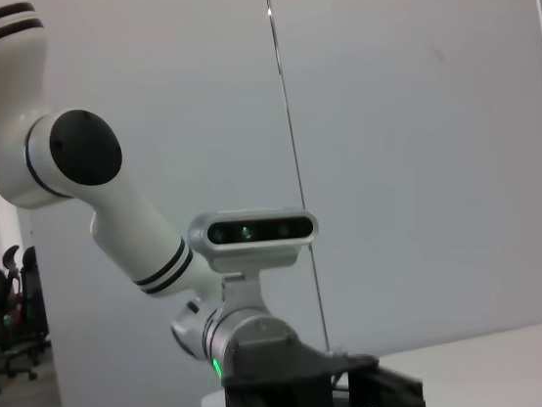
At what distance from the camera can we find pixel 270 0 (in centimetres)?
86.7

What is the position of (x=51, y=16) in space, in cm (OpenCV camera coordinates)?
(-30.5, -26.0, 84.0)

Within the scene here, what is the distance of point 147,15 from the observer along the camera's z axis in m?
0.851

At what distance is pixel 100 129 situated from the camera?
397 mm

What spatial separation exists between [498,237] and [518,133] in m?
0.157

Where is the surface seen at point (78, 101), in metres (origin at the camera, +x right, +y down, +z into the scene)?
(-0.269, -0.143, 0.839)

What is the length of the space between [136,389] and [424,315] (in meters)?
0.428

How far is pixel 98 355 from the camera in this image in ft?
2.761

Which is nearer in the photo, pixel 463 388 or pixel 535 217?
pixel 463 388

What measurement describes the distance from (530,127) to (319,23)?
0.349 metres

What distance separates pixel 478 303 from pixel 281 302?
0.957ft

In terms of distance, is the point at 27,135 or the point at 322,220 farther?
the point at 322,220

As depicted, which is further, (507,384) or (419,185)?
(419,185)

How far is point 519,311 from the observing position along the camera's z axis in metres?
0.875

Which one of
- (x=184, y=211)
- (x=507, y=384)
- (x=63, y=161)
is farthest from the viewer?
(x=184, y=211)

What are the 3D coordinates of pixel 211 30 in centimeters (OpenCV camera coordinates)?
(-8.4, -24.7, 85.7)

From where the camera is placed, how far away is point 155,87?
847 millimetres

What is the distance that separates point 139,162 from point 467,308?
0.520m

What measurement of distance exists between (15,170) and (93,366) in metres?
0.521

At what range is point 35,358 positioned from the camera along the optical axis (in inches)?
159.79

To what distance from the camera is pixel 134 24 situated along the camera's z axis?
849 mm

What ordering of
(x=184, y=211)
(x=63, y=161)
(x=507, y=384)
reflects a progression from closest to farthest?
(x=63, y=161) → (x=507, y=384) → (x=184, y=211)

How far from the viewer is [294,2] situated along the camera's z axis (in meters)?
0.869
